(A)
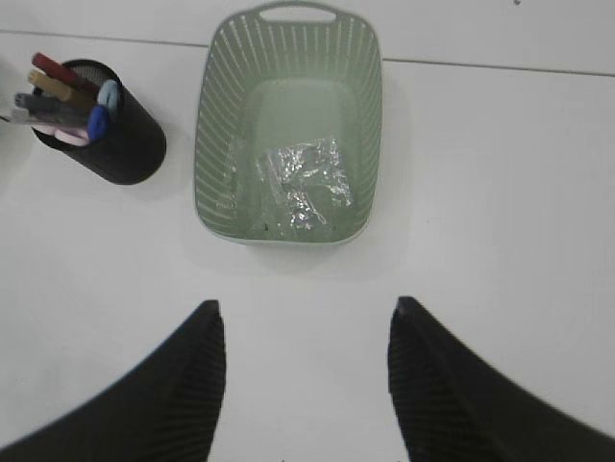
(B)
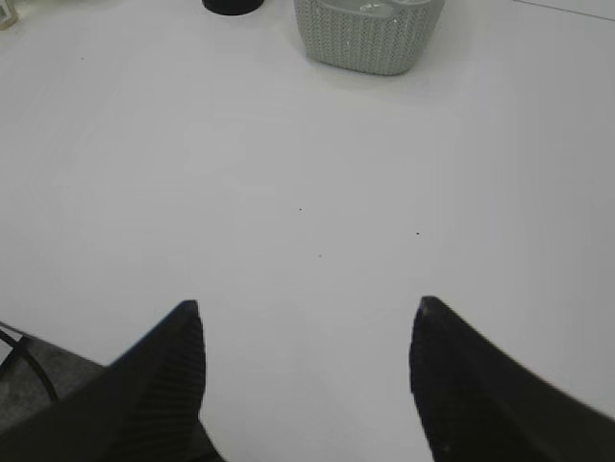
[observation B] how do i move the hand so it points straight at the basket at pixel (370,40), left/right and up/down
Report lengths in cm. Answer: right: 7.2, up: 3.5
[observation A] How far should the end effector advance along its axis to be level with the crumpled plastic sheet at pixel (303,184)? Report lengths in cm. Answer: 33.5
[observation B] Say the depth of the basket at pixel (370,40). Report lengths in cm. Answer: 46.5
